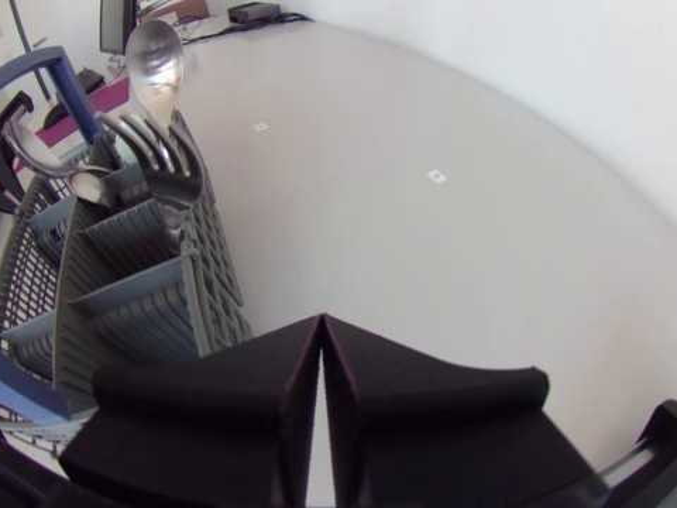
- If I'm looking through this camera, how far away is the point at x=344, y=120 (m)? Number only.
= 0.388
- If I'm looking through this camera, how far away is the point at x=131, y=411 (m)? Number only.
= 0.039
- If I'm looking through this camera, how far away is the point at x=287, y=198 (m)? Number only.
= 0.307
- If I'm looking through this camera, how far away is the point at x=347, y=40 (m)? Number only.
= 0.621
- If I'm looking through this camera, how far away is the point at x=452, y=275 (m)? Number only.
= 0.246
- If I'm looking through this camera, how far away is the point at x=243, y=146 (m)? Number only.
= 0.367
